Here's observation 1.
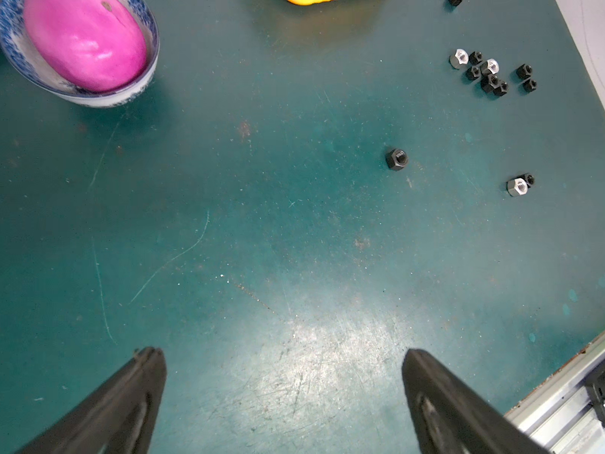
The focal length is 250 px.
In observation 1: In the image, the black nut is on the right.
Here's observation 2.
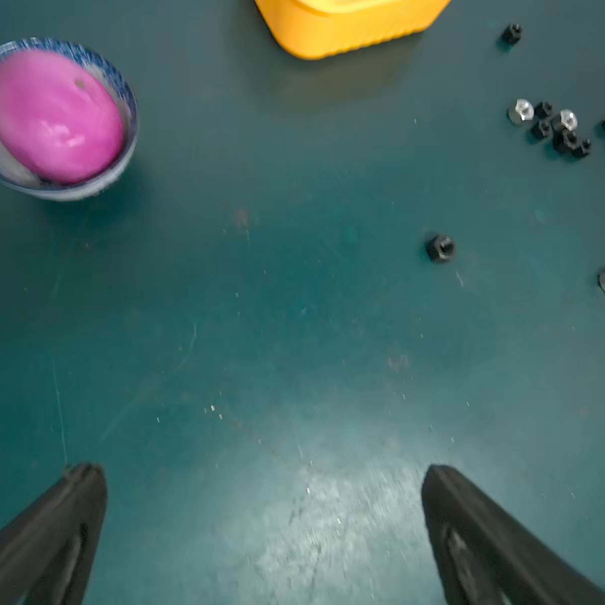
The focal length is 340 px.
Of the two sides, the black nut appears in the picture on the right.
